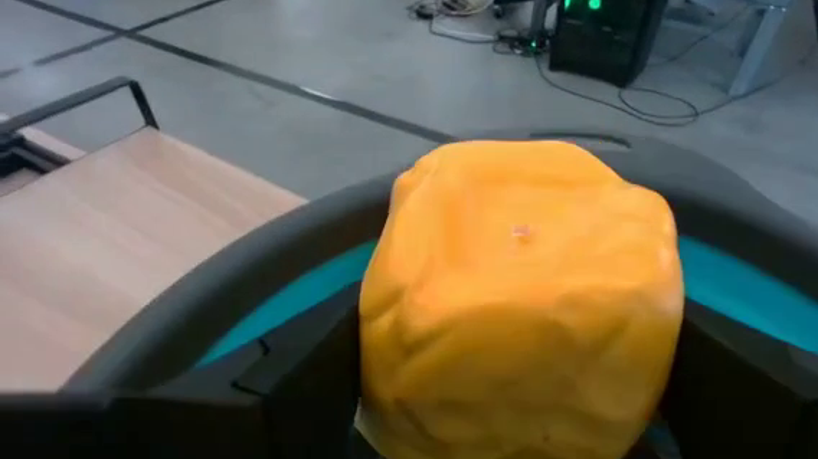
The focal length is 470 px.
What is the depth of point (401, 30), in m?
2.727
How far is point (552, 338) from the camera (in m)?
0.071
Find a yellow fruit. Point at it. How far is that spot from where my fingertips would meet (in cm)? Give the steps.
Where the fingertips would meet: pixel (506, 302), depth ~ 10.9 cm
Yellow fruit: pixel (520, 298), depth ~ 7.2 cm
Ahead = object depth - fingertip depth = 7.2 - 10.9 = -3.7 cm
Right of the fingertips ~ -0.1 cm
Down from the fingertips ~ -0.7 cm
Total distance = sqrt(ahead**2 + right**2 + down**2) = sqrt((-3.7)**2 + (-0.1)**2 + (-0.7)**2) = 3.8 cm
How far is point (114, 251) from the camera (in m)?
0.218
